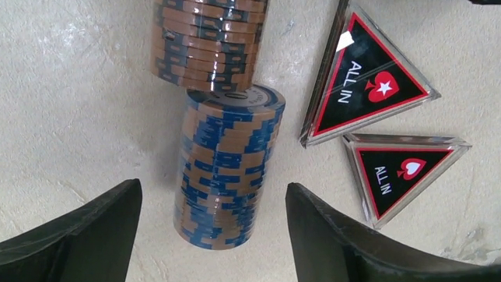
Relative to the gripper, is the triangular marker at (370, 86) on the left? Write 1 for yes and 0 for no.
0
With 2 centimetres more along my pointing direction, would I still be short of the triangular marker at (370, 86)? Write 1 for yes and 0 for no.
1
